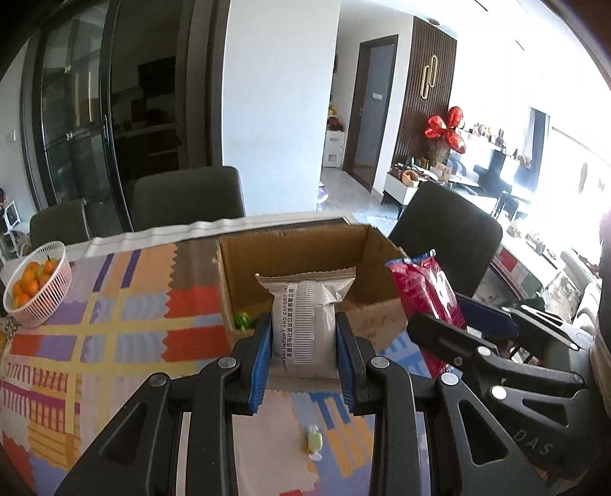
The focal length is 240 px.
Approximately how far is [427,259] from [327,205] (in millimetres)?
2357

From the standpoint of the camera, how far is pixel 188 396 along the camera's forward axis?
62 millimetres

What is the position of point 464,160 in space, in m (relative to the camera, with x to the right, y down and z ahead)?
(2.528, -1.547, 2.796)

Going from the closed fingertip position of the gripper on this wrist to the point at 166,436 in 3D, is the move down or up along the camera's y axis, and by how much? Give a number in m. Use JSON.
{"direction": "down", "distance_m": 0.018}

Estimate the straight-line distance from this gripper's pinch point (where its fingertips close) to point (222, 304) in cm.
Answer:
11.0

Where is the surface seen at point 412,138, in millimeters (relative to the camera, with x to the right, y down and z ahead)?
(1214, -1336, 2140)

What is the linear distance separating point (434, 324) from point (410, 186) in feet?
7.657

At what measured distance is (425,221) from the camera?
74.1 cm

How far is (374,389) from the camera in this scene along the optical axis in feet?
0.222

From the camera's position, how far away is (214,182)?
0.674 metres

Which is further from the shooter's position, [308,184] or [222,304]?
[308,184]

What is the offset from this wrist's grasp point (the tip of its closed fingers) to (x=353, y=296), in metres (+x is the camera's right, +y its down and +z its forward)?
(0.095, 0.034, 0.294)

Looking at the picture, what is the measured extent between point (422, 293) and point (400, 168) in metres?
2.493

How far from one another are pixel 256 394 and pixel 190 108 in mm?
1556

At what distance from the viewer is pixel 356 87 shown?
2.672 metres

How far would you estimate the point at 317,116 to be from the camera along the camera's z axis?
1.172 meters

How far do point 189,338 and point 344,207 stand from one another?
2.287 m

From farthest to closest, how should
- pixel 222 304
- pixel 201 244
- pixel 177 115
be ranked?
pixel 177 115, pixel 201 244, pixel 222 304

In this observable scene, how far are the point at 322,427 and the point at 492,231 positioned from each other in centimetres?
70.6

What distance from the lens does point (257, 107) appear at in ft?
3.453

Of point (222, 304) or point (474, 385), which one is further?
point (222, 304)

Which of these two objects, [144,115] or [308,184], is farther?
[144,115]

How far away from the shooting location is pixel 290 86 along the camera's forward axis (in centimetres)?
101.7

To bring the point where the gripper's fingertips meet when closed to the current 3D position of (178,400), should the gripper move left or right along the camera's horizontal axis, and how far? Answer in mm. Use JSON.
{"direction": "left", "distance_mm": 42}

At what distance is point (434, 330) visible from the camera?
103 millimetres

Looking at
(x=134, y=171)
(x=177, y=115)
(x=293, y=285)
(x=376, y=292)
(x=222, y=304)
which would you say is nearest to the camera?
(x=293, y=285)

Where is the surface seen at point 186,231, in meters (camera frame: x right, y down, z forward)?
(-0.305, -0.074, 0.564)
